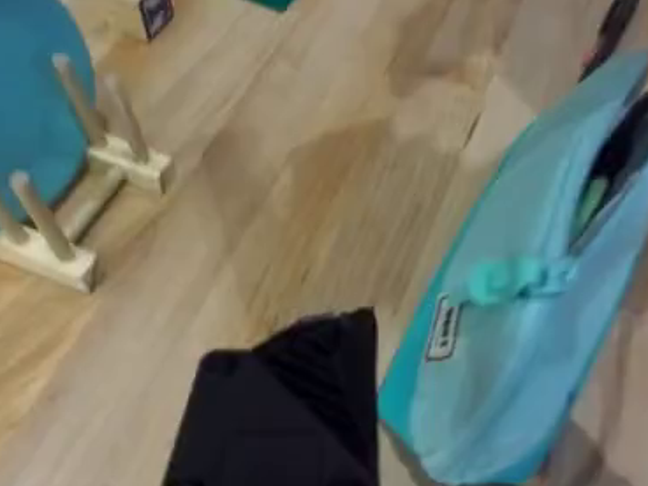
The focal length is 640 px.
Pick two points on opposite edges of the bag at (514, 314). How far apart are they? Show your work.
True size ≈ 21.0 cm
Opposite edges: (436, 480), (639, 54)
Apparent size = √((639 − 436)² + (480 − 54)²) = 472 px
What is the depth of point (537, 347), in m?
0.234
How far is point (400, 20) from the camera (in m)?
0.436
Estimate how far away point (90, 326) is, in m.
0.306
